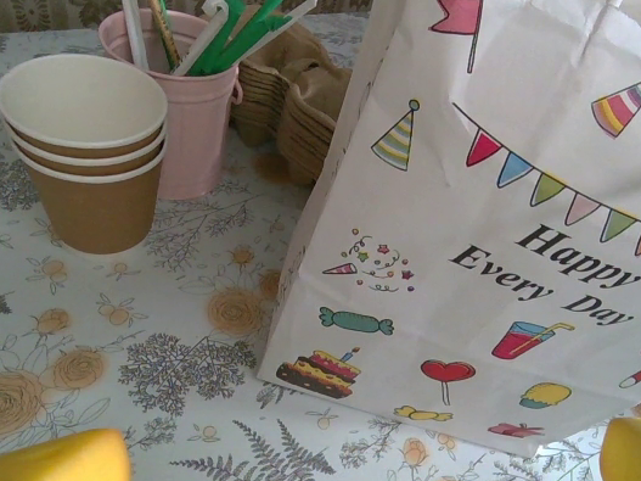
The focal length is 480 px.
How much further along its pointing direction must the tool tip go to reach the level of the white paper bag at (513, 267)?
11.2 centimeters
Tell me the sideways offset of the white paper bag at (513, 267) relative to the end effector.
6.5 centimeters right
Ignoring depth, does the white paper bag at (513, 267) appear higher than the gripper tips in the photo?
yes
